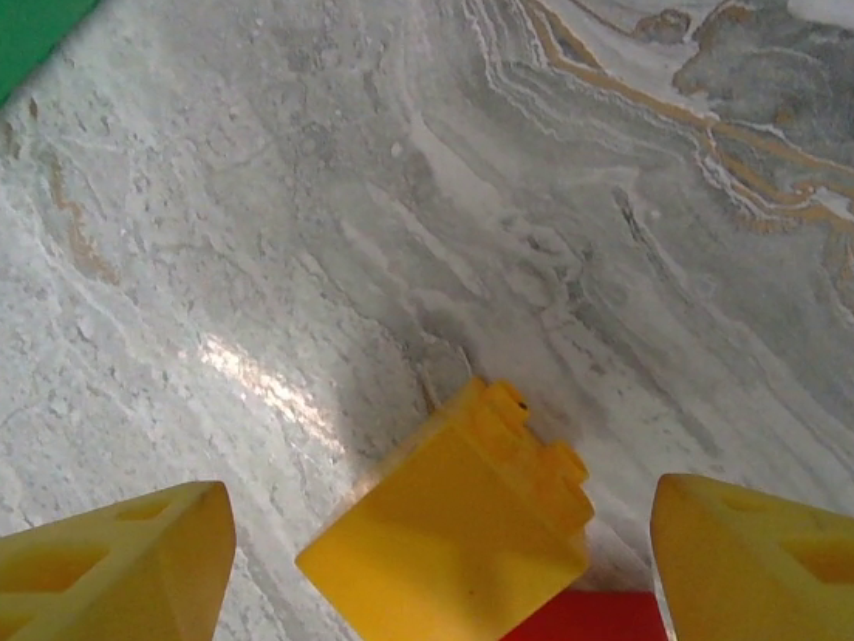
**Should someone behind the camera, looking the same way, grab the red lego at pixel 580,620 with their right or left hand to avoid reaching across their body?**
right

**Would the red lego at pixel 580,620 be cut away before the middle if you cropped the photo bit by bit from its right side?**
yes

